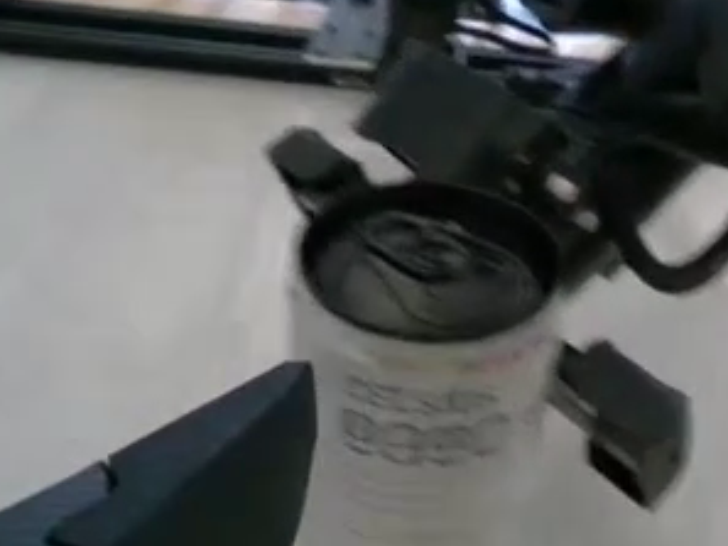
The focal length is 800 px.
> how far away is the point at (212, 74) from the camera in this shot
Around 63 centimetres
> how far away is the point at (430, 277) from the camera in this shot
Around 16 centimetres
> how far away is the point at (515, 57) from the camera in this shot
Around 61 centimetres
